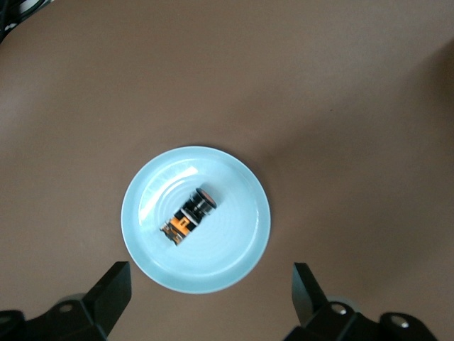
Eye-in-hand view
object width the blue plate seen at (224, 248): 184 mm.
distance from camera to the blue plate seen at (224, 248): 358 mm.
